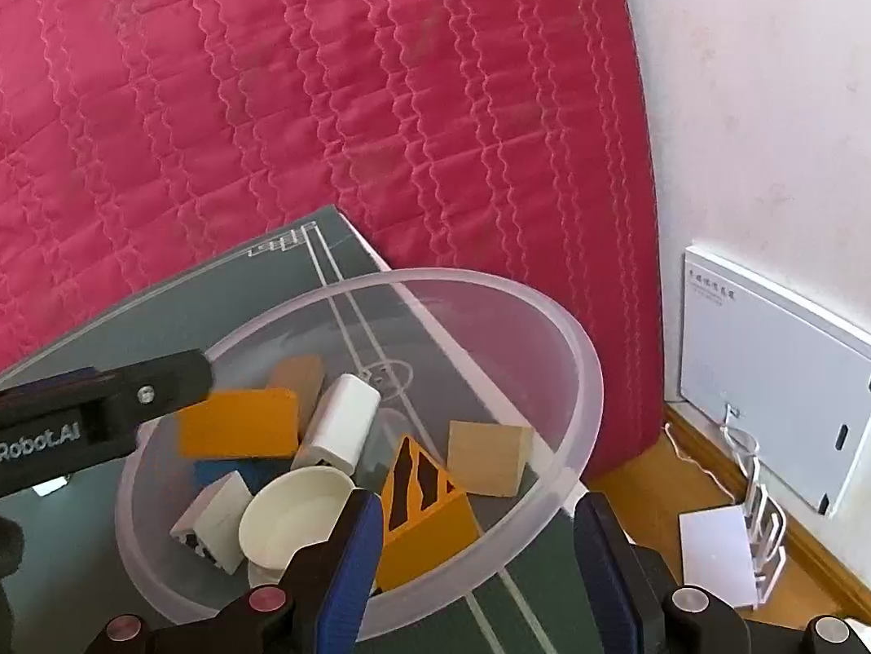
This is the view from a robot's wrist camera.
Judging by the image, how wide do you think the tan cube at pixel (x=484, y=453) is? Use a full sentence.
Answer:
The true width of the tan cube at pixel (x=484, y=453) is 0.030 metres.
What is the depth value of the white block at pixel (x=208, y=527)? Use a full sentence.
Answer:
By my estimate, the white block at pixel (x=208, y=527) is 0.163 metres from the camera.
